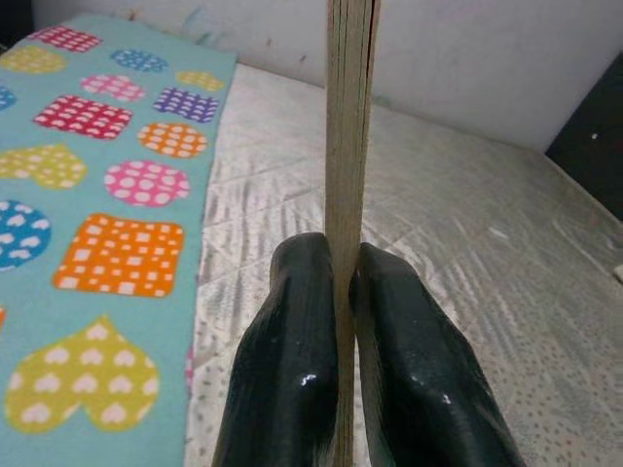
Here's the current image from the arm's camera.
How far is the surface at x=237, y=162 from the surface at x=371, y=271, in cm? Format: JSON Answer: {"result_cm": 72.4}
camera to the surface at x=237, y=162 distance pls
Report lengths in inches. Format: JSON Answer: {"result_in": 30.4}
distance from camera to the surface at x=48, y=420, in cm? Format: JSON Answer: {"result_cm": 34.7}
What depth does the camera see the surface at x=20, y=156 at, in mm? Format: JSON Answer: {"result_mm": 591}
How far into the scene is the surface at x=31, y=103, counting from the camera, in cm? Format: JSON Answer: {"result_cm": 69.6}
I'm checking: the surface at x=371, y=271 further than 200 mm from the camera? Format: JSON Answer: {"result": false}
